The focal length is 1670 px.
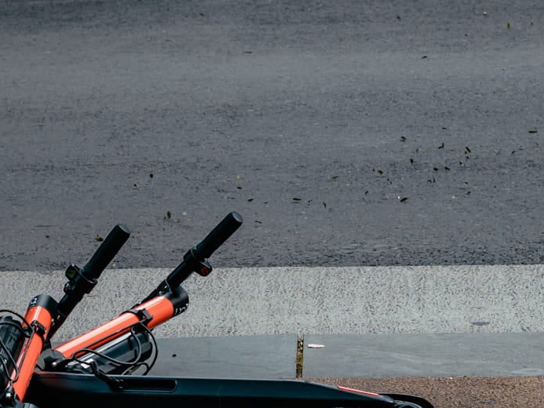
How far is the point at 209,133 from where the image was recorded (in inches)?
326

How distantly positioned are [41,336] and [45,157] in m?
3.52

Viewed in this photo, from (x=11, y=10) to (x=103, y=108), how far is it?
2.80m

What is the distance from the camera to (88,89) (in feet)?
30.1

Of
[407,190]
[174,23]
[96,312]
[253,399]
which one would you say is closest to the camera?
[253,399]

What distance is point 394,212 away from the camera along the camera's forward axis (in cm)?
707

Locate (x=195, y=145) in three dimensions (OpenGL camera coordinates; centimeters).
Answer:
(-37, 28, -808)

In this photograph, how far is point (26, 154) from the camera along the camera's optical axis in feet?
26.2

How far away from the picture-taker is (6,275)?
633 centimetres

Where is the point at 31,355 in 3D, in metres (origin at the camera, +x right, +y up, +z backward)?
(-0.64, -0.40, -4.43)

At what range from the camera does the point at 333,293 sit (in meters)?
6.08

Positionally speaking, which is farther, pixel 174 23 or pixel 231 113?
pixel 174 23

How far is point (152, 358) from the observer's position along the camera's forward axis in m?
4.79

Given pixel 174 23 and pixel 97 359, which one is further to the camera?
pixel 174 23

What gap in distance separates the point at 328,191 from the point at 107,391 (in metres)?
3.00

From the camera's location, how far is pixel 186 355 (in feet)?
17.9

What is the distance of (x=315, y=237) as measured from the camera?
676 cm

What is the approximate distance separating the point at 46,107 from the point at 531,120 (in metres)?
2.53

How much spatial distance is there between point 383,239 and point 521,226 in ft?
1.89

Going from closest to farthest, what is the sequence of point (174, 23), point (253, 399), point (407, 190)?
1. point (253, 399)
2. point (407, 190)
3. point (174, 23)

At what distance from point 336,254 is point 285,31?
13.3ft

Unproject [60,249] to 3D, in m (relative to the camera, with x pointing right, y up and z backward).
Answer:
(-0.84, -0.18, -6.63)

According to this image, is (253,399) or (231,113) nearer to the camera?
(253,399)
